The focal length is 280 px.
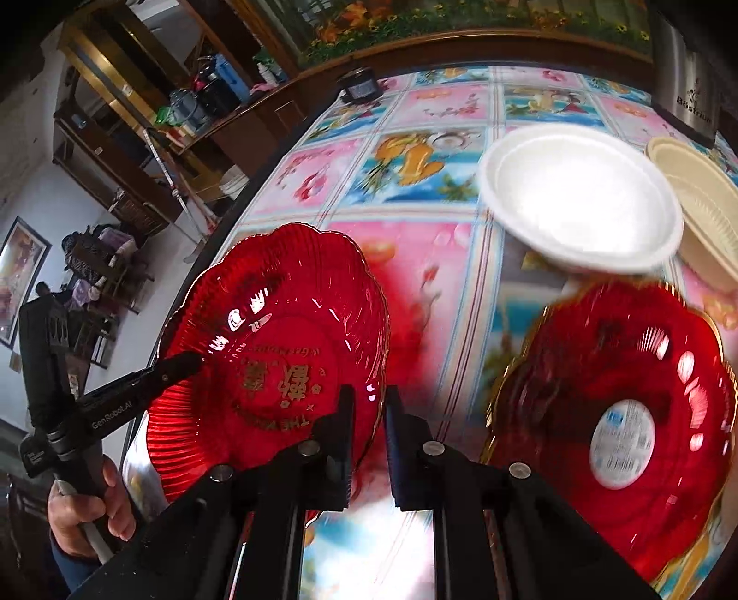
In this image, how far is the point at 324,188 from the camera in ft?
0.905

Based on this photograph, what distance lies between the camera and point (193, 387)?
0.202m

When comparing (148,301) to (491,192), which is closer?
(491,192)

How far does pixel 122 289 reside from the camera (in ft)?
7.160

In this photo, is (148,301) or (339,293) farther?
(148,301)

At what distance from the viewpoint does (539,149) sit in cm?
13.9

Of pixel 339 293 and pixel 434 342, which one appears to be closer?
pixel 434 342

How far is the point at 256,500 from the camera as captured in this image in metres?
0.063

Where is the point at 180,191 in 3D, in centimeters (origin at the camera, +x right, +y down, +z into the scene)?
(-137.6, -95.0, 162.7)

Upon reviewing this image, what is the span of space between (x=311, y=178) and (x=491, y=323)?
26.1 centimetres

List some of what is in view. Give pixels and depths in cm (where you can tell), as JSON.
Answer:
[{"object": "cream bowl", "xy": [701, 208]}, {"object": "steel flask", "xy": [687, 79]}, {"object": "white bowl", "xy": [581, 203], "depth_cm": 14.9}, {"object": "round white label", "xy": [623, 446]}]

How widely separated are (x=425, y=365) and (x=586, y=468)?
108 mm

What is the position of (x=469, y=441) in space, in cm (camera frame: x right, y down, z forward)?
(5.3, 6.2, 12.7)

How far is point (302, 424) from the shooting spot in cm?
16.5

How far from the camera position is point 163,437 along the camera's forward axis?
0.548 feet

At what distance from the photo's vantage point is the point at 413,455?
0.078 meters

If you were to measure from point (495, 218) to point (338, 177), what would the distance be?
17.5 centimetres

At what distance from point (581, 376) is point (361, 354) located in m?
0.126
